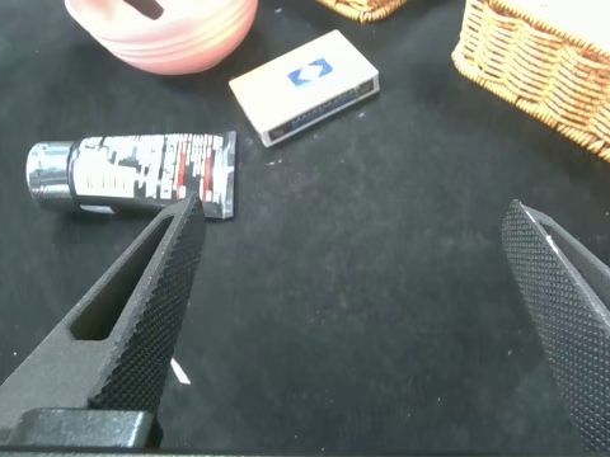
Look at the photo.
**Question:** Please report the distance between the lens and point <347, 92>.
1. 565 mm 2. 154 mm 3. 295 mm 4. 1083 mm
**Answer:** 3

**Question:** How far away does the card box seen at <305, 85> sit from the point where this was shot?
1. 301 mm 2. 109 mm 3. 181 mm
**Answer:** 1

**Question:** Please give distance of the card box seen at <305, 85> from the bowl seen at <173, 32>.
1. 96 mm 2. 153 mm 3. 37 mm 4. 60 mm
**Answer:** 1

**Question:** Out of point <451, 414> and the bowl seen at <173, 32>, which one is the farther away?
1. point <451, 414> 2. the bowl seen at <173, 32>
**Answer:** 2

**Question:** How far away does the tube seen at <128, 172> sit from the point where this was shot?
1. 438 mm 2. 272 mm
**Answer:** 2

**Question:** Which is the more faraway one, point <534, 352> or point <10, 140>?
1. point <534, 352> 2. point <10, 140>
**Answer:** 2

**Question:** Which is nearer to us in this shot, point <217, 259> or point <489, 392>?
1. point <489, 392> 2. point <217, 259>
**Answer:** 1

